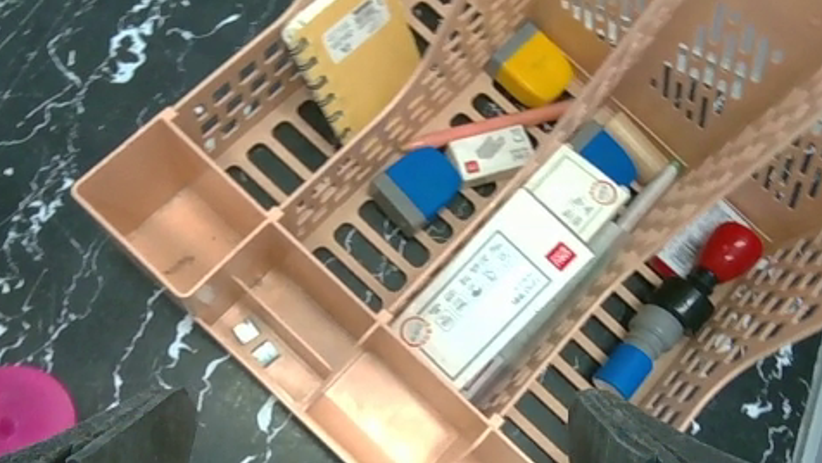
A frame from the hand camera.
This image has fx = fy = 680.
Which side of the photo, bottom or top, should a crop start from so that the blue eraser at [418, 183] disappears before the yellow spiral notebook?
Bottom.
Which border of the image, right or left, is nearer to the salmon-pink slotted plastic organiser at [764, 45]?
Right.
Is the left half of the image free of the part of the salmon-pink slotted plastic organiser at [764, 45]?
Yes.
